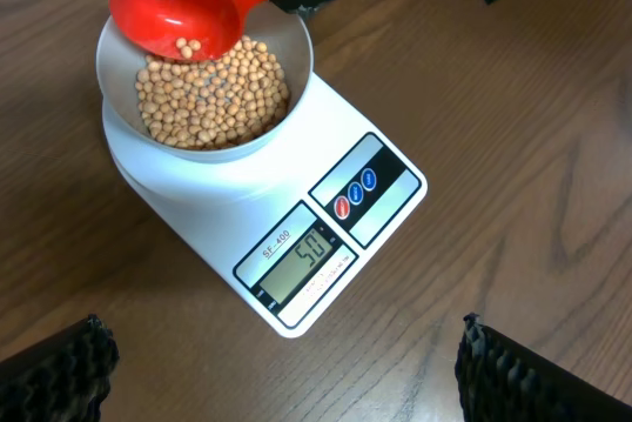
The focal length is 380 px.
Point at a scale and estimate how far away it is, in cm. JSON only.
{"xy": [284, 214], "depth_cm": 25.6}
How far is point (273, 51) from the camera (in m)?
0.255
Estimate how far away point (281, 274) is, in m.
0.249
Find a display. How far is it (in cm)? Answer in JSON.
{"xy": [303, 259], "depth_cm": 25.3}
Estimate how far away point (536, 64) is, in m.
0.333
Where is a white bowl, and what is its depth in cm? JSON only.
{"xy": [275, 27], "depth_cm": 24.2}
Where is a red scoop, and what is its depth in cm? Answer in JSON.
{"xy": [154, 21], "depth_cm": 20.1}
